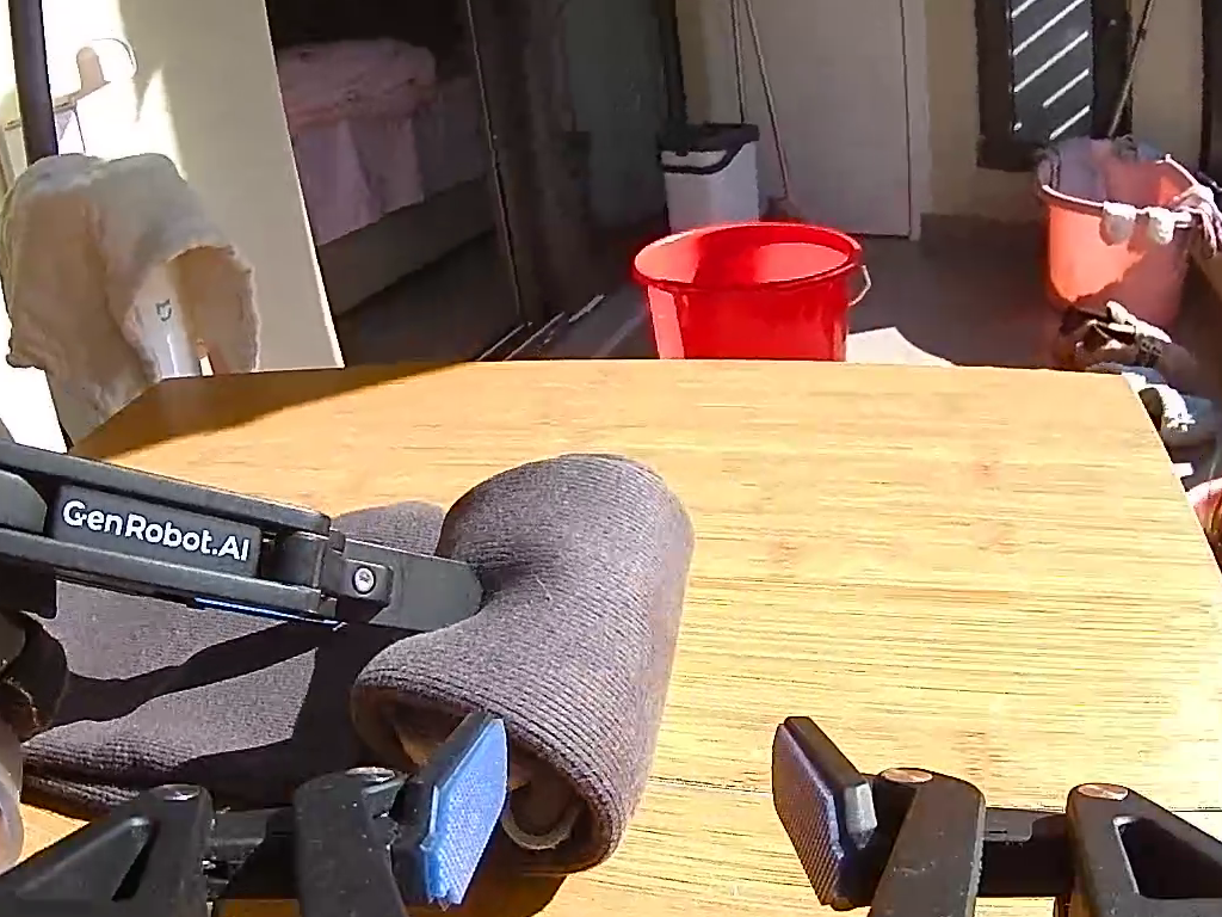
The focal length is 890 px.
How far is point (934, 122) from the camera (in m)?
2.090
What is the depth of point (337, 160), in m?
1.812
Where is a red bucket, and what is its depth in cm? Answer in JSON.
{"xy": [735, 290], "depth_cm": 116.2}
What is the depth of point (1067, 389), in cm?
37.2
